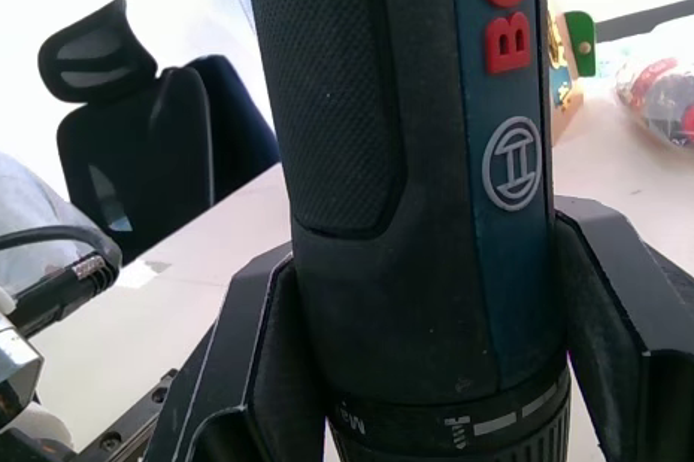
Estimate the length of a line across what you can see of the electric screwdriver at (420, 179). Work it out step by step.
Real span ≈ 3.3 cm
Endpoints: (288, 188), (548, 172)
Span in the image = √((548 - 288)² + (188 - 172)²) = 260 px
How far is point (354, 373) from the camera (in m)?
0.077
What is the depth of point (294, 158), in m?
0.071
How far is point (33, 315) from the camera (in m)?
0.125
